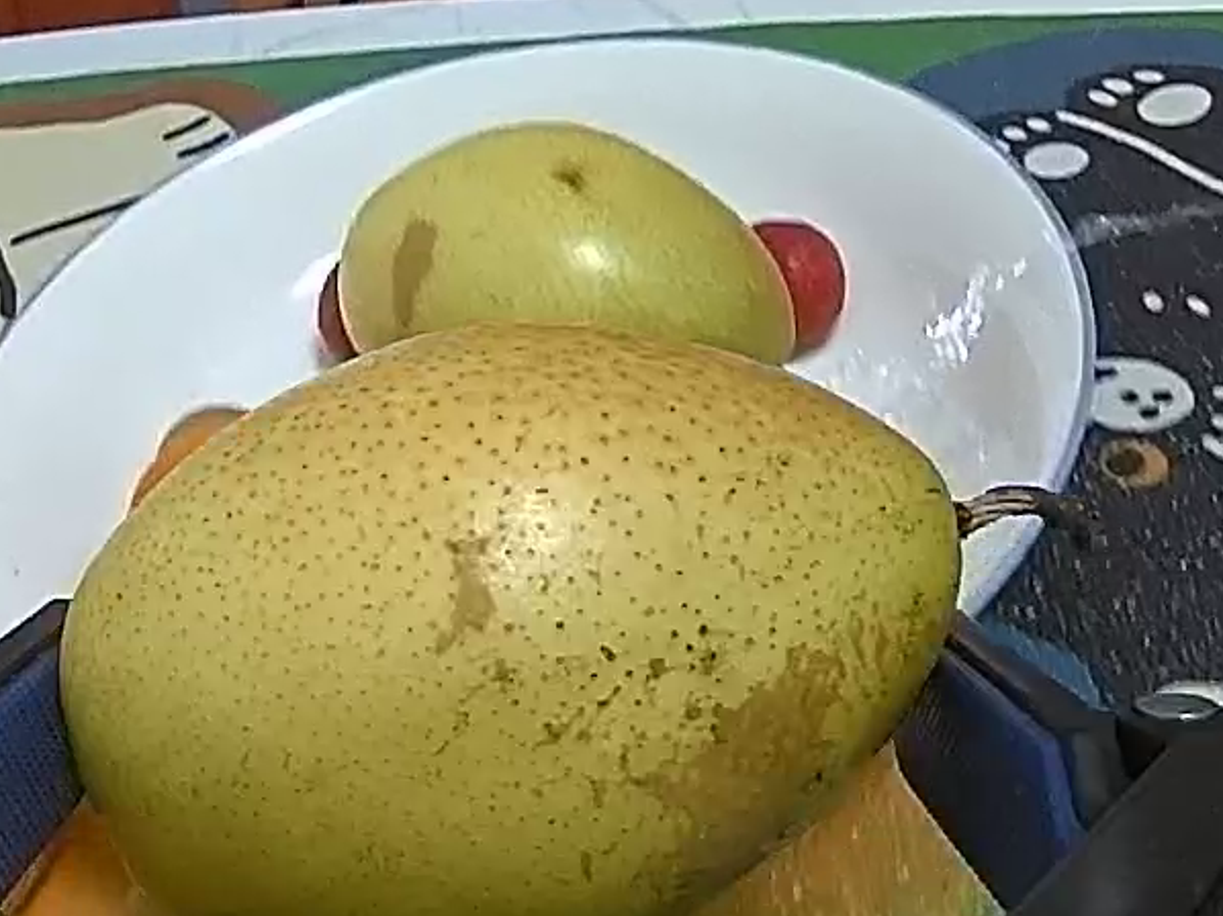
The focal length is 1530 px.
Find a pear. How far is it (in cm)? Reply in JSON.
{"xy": [506, 638], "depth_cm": 10.6}
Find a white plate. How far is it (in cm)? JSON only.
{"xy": [960, 342], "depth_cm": 25.6}
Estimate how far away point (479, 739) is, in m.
0.10
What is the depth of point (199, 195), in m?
0.33
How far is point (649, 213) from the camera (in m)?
0.25
